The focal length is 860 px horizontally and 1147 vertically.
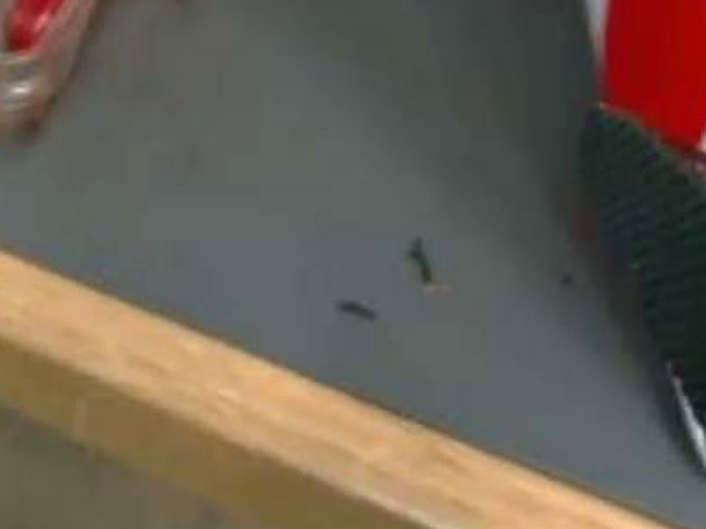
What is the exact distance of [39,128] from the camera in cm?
27.2

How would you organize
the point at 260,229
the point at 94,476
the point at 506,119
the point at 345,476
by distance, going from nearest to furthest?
the point at 345,476 < the point at 260,229 < the point at 506,119 < the point at 94,476

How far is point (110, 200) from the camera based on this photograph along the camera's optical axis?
0.26m

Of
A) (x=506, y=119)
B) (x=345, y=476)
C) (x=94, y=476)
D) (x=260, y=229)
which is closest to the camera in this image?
(x=345, y=476)

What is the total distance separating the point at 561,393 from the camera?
0.824 feet

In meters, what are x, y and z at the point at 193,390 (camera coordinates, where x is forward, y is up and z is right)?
(0.227, -0.025, -0.042)

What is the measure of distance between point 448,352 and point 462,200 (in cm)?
5.2

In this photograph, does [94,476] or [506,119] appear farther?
[94,476]

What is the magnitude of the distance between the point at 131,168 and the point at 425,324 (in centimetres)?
9.7

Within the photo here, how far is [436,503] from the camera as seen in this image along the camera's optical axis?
0.22m

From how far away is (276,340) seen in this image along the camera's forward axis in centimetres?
24.1

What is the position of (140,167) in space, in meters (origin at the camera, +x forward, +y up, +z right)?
(0.270, 0.023, -0.068)

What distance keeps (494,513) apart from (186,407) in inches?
3.07

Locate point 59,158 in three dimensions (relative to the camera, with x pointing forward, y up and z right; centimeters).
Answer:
(26.4, 2.5, -9.4)

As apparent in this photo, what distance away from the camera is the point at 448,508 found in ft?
0.73

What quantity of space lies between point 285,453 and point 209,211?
6.8cm

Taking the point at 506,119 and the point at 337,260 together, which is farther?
the point at 506,119

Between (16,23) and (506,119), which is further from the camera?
(506,119)

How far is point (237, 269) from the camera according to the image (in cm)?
25.3

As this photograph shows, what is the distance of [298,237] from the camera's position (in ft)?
0.87

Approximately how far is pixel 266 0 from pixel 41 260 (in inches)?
5.48

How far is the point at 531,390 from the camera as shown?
0.819 ft

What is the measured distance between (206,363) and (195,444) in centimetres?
1.6
